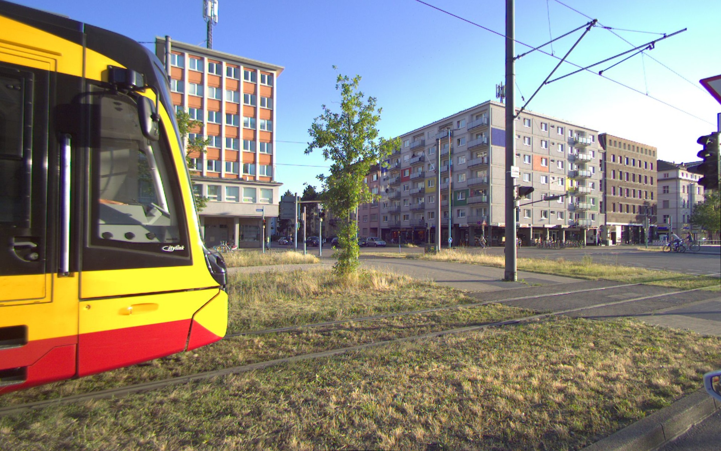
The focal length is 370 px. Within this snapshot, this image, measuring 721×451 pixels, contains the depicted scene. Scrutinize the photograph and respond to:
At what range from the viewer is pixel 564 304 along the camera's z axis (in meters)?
7.88

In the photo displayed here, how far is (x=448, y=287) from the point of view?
996cm

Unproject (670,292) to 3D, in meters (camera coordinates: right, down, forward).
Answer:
(7.93, 1.59, 9.52)

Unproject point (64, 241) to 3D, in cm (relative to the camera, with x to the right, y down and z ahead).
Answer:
(-242, 10, 299)

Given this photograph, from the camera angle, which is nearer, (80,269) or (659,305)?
(80,269)

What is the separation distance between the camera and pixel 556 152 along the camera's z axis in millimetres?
63508

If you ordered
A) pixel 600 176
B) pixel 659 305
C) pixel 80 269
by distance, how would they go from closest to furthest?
pixel 80 269 → pixel 659 305 → pixel 600 176

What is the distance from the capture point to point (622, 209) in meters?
74.4

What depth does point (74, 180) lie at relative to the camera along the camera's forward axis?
191 inches

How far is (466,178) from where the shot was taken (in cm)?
5771

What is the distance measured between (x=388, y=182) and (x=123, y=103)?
74.8 meters

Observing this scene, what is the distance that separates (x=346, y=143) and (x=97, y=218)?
7453mm

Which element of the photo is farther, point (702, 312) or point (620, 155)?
point (620, 155)

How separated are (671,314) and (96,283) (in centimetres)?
877

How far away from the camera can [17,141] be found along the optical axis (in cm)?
295

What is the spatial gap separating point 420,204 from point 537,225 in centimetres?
2054

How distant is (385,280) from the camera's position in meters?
10.8

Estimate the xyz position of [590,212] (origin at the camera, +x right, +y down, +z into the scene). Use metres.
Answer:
(42.34, -2.90, 68.92)

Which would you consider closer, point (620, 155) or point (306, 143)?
point (306, 143)

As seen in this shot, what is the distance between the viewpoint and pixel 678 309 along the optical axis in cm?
727

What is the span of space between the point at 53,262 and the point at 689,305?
411 inches

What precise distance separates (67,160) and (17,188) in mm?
2343

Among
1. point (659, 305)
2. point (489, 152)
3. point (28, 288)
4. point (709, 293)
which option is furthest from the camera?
point (489, 152)
